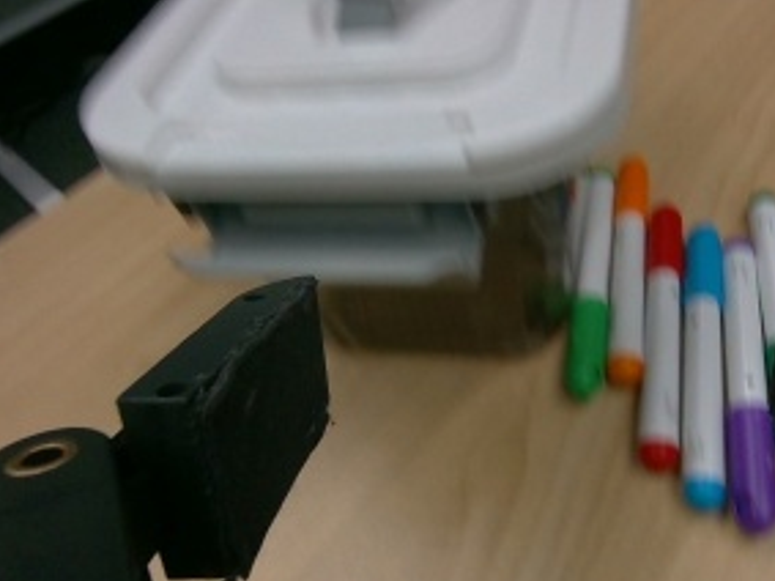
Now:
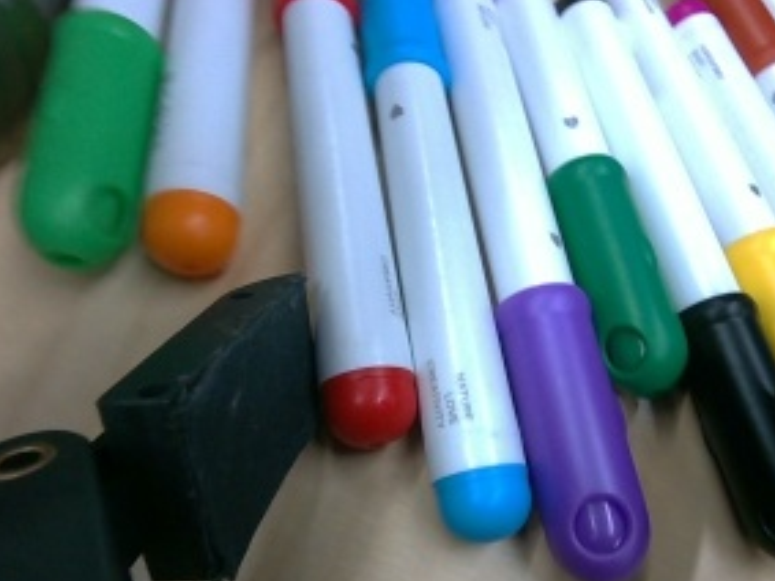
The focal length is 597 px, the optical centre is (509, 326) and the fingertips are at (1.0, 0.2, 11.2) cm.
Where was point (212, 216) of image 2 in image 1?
[633, 370]
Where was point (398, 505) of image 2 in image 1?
[670, 496]
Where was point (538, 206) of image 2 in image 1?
[756, 362]
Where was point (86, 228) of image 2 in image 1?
[590, 379]
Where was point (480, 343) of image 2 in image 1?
[714, 425]
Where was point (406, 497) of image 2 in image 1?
[673, 493]
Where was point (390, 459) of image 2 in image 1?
[668, 475]
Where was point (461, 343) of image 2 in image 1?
[704, 425]
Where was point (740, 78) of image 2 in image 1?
out of view
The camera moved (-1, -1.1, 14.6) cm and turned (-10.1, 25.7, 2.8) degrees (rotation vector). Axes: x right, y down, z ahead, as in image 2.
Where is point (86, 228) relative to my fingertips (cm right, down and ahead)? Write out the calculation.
In image 1: (590, 379)
Lens distortion: small
With the camera's turn undone = (590, 379) rotated by (10.1, -25.7, -2.8) degrees = (315, 274)
Shift in x = 315 − 86 = 229 px
Pixels from centre = 315 − 509 = -194 px
Depth = (focal length × move right − pixels from centre × move ahead) ÷ shift = (597 × (-1) − (-194) × 14.6) ÷ 229 = (-597 − (-2832.4)) ÷ 229 = 2235.4 ÷ 229 = 9.8 cm
Right of the camera = (x − centre x) × depth ÷ focal length = (86 − 509) × 9.8 ÷ 597 = -6.9 cm
Down from the camera = (y − centre y) × depth ÷ focal length = (228 − 326) × 9.8 ÷ 597 = -1.6 cm
From the fingertips = (right, down, depth) − fingertips = (-6.9, -1.6, 9.8) − (1.0, 0.2, 11.2) = (-7.9, -1.8, -1.4) cm
Between the fingers? no
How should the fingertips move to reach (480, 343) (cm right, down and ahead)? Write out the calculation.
In image 1: (714, 425)
Lens distortion: too large to triangulate
Estimated depth ≈ 9.6 cm
Right of the camera = (x − centre x) × depth ÷ focal length = (480 − 509) × 9.6 ÷ 597 = -0.5 cm
Down from the camera = (y − centre y) × depth ÷ focal length = (343 − 326) × 9.6 ÷ 597 = 0.3 cm
From the fingertips = (right, down, depth) − fingertips = (-0.5, 0.3, 9.6) − (1.0, 0.2, 11.2) = (-1.5, 0.1, -1.6) cm
Between the fingers? yes
